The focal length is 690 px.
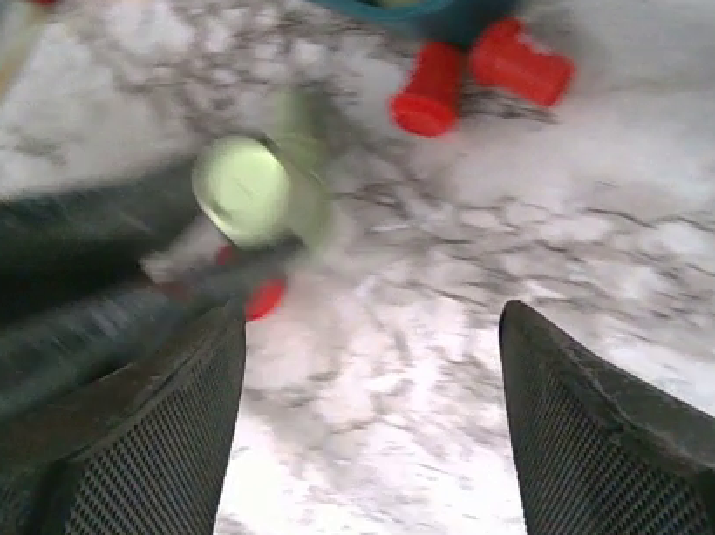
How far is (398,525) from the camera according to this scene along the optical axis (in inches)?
13.53

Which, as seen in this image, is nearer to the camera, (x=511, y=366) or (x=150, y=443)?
(x=150, y=443)

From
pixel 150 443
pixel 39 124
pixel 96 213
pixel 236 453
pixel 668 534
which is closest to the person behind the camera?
pixel 668 534

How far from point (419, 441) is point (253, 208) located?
200 mm

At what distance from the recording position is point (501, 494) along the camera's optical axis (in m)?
0.32

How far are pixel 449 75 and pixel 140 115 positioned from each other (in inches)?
10.24

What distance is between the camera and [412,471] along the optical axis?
1.131ft

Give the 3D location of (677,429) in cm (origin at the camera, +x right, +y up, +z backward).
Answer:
(3.8, -1.9, -7.9)

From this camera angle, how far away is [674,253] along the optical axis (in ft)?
0.97

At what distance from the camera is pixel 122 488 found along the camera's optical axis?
0.276 ft

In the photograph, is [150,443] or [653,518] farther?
[150,443]

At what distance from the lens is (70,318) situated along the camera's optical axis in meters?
0.19

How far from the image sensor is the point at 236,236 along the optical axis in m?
0.19

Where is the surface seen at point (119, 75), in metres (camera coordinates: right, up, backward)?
(-0.183, 0.147, -0.526)

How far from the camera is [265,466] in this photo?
0.39 metres

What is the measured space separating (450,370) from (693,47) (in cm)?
19.0

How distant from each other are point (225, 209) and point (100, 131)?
0.39 meters

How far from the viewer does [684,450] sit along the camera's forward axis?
0.07 m

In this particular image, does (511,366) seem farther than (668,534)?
Yes

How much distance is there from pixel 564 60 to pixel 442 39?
0.07m

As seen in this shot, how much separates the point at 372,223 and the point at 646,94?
0.508 feet

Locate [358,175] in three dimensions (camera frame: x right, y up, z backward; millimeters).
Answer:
(1, 53, -391)

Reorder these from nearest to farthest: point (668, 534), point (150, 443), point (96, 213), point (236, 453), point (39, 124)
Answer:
point (668, 534) < point (150, 443) < point (96, 213) < point (236, 453) < point (39, 124)
